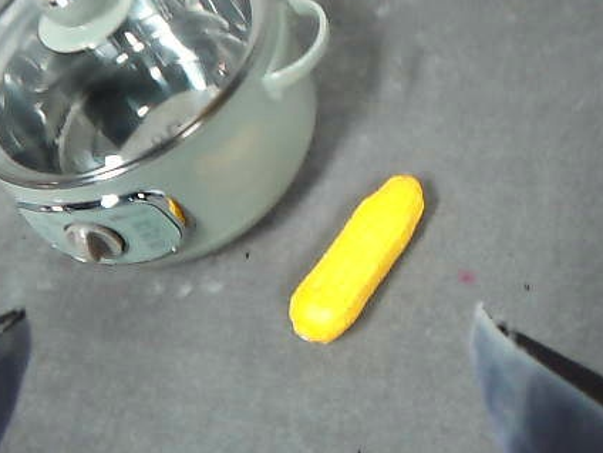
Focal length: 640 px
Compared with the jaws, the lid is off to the left.
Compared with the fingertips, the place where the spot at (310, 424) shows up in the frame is lower.
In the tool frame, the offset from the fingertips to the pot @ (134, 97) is 11 cm left, 4 cm down and 43 cm forward.
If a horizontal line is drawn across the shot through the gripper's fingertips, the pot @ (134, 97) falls above it.
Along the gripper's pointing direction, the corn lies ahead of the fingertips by 24 cm.
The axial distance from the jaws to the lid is 41 cm.
